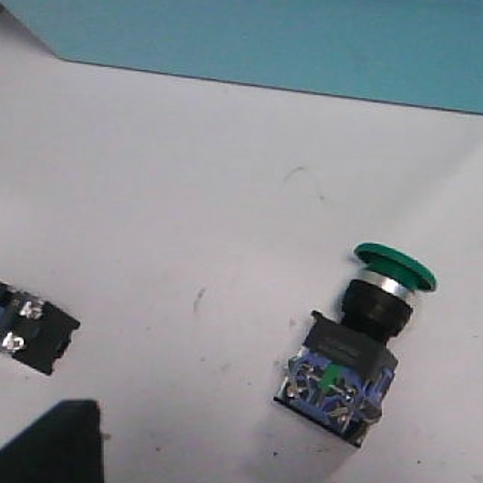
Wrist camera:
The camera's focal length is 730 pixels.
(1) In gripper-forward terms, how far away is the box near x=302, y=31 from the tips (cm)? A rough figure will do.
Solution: 24 cm
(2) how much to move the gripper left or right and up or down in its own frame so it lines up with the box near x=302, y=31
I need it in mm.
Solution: left 16 mm, up 32 mm
